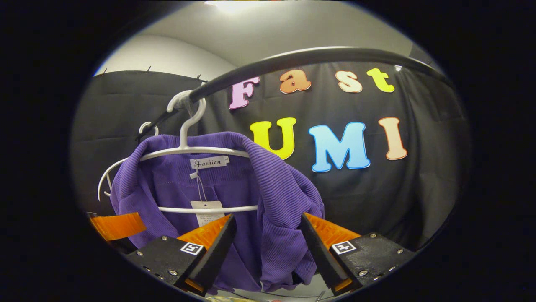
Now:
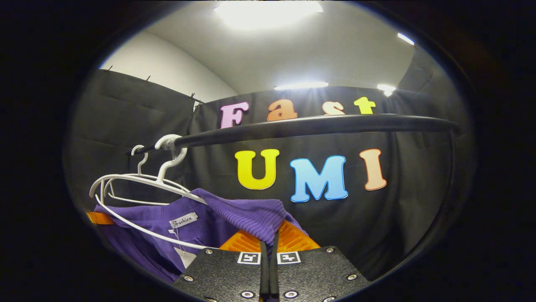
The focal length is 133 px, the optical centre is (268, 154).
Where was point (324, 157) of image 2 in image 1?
[343, 124]
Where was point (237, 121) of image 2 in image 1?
[248, 94]
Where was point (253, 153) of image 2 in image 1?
[268, 124]
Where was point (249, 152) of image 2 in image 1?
[264, 123]
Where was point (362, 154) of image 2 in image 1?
[381, 122]
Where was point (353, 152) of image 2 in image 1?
[372, 119]
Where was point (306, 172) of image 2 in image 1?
[326, 139]
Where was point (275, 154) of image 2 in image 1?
[292, 123]
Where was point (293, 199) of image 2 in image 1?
[314, 168]
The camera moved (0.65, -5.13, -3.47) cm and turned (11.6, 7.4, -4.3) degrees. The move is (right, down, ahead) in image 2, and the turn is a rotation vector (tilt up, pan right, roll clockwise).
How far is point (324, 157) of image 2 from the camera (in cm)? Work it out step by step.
Same point in image 1: (343, 124)
Lens distortion: too large to triangulate
Depth ≈ 83.4 cm
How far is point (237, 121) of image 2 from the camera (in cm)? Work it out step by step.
Same point in image 1: (248, 94)
Lens distortion: too large to triangulate
Depth ≈ 107.5 cm
